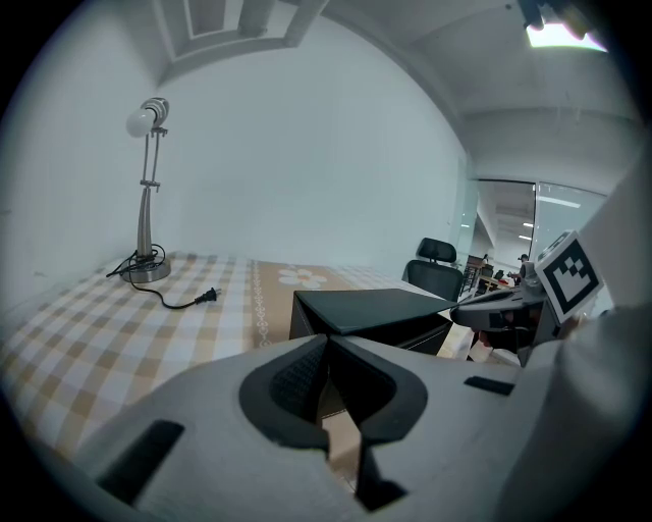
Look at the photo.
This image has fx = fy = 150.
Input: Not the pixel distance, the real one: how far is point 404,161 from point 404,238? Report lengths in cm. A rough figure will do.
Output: 54
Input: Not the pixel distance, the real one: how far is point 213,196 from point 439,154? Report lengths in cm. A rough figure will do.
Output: 175
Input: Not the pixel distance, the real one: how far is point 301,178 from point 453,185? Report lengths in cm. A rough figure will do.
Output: 173
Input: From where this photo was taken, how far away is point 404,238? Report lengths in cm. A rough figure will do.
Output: 104
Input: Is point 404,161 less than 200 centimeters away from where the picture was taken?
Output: yes
